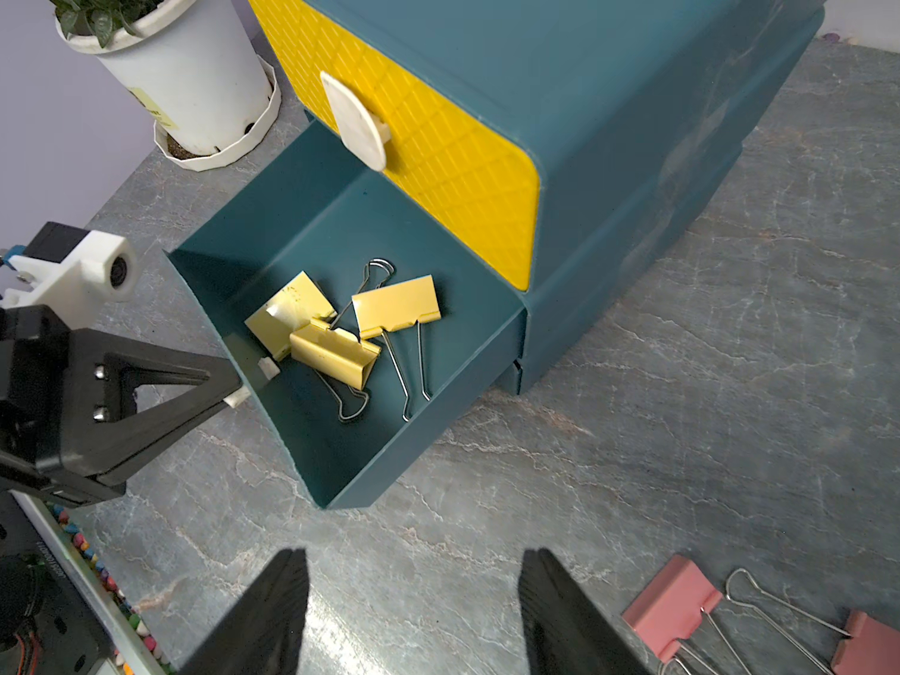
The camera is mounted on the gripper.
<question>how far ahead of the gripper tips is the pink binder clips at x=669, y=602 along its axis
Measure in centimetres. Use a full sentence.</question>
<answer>Projected onto the approach axis, the distance from the fingertips to the pink binder clips at x=669, y=602 comes to 8.4 cm.</answer>
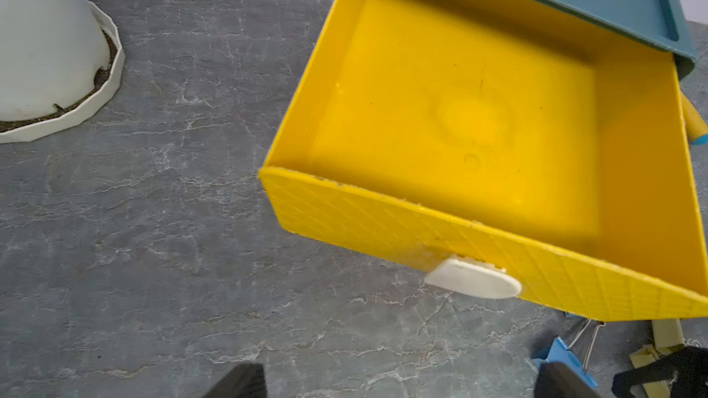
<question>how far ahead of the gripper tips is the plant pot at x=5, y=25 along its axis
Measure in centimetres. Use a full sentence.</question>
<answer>Projected onto the approach axis, the distance from the fingertips to the plant pot at x=5, y=25 comes to 21.2 cm.</answer>
